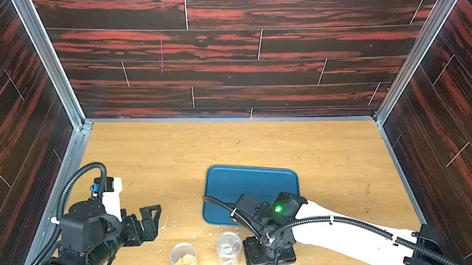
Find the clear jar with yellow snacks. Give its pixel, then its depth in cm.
(183, 255), 81.9 cm
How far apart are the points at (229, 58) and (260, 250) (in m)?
0.621
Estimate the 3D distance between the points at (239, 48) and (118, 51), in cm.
39.1
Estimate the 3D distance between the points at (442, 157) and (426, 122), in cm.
12.3
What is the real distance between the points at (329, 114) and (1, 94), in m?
1.119
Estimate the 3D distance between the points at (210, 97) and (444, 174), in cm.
76.9
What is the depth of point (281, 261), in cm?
69.8
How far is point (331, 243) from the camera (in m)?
0.511
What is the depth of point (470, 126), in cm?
81.3
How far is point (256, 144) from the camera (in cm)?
114.9
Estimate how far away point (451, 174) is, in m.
0.885
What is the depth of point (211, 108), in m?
1.214
